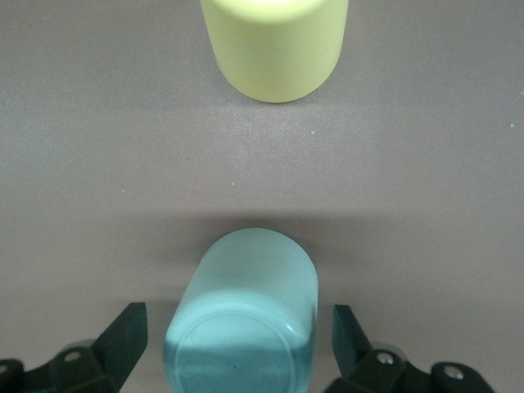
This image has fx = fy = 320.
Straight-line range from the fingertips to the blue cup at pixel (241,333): 5.2 cm.
